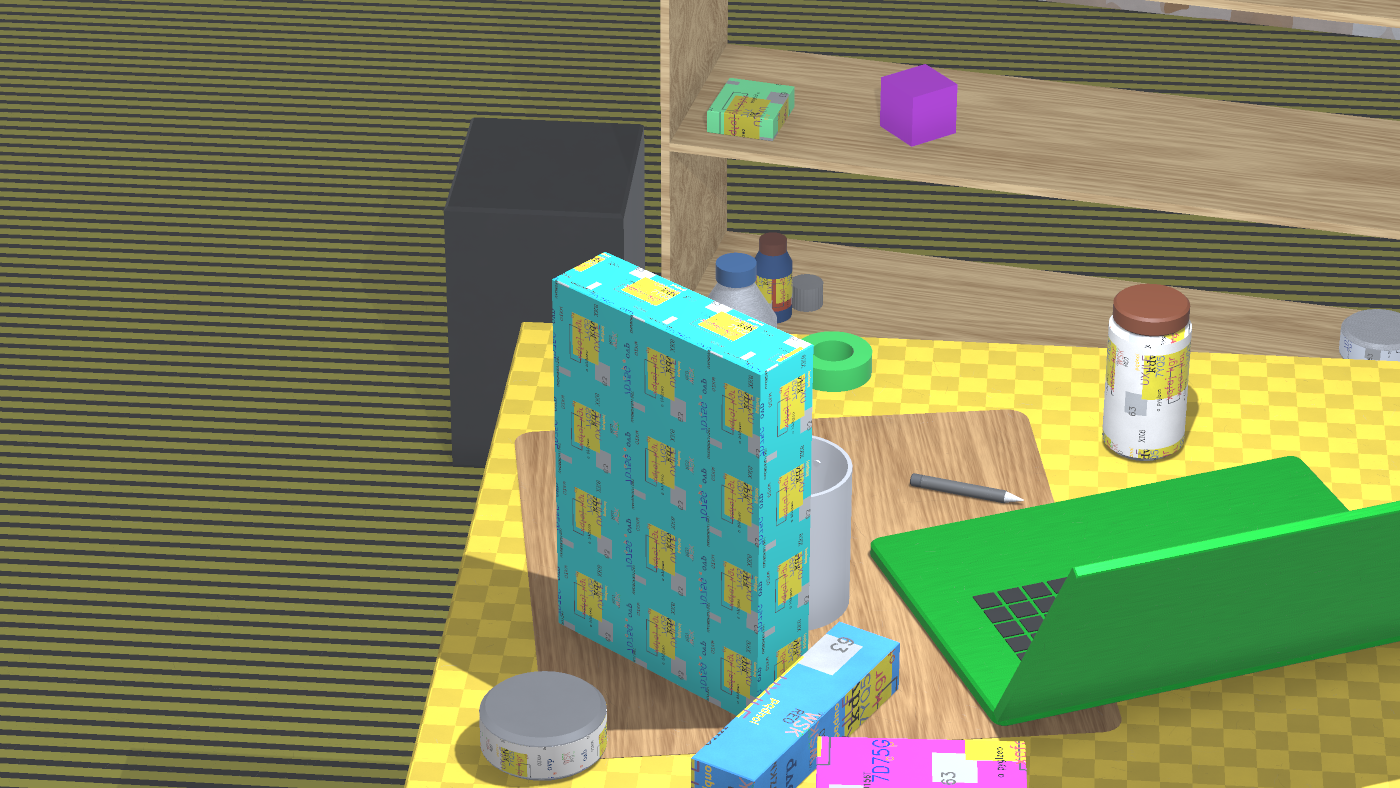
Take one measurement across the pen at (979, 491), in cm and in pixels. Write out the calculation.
True size ≈ 8.5 cm
Edges: (910, 479), (1023, 500)
Apparent size = √((1023 − 910)² + (500 − 479)²) = 115 px
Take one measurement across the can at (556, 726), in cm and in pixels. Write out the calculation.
True size ≈ 8.3 cm
Edges: (480, 726), (606, 726)
Apparent size = 606 − 480 = 126 px
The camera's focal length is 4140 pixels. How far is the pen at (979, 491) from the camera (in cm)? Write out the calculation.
Distance = focal length × true size / apparent size = 4140 × 8.5 / 115 = 306.0 cm
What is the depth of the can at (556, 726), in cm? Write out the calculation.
Distance = focal length × true size / apparent size = 4140 × 8.3 / 126 = 272.7 cm
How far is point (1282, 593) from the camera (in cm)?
274.2
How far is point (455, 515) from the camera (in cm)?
462.1
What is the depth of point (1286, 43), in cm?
565.7
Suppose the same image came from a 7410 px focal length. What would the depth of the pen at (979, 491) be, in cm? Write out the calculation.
Distance = focal length × true size / apparent size = 7410 × 8.5 / 115 = 547.7 cm
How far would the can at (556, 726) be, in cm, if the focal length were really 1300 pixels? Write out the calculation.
Distance = focal length × true size / apparent size = 1300 × 8.3 / 126 = 85.6 cm
